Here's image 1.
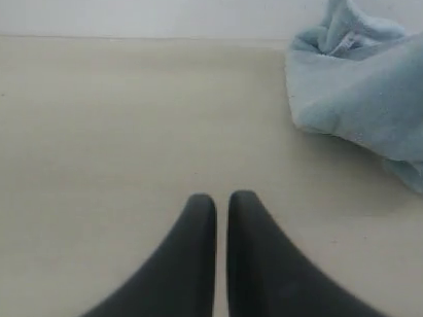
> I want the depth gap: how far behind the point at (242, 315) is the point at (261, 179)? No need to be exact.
34 centimeters
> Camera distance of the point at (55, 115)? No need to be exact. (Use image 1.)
51 centimeters
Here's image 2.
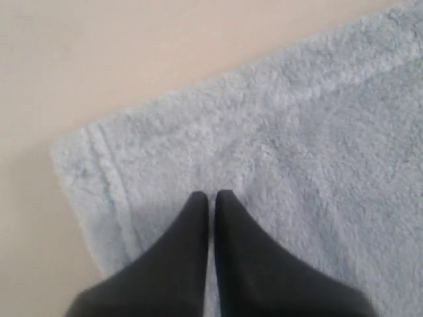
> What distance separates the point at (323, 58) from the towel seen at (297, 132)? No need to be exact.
3 centimeters
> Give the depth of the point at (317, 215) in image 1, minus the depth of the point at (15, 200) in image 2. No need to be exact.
25 centimeters
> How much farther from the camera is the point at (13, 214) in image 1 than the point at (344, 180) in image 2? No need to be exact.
26 centimeters
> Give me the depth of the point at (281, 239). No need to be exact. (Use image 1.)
9 centimeters
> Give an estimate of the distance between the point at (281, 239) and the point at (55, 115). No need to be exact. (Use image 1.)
45 centimeters
